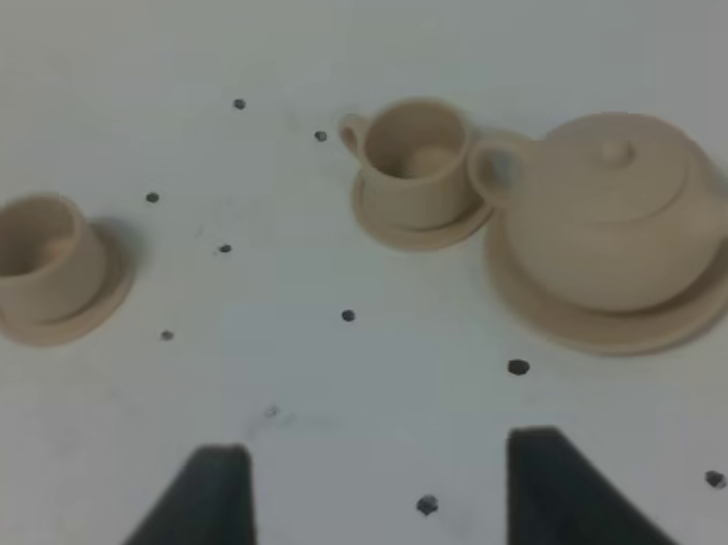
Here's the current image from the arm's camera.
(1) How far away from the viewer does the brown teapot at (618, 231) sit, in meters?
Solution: I'd say 0.400 m.
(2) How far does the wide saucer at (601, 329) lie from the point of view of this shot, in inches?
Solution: Maybe 17.1 in.
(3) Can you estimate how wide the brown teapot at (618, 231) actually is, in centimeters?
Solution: Around 8.4 cm across.
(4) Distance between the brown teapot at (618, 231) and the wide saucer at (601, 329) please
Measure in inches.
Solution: 2.1 in or so.
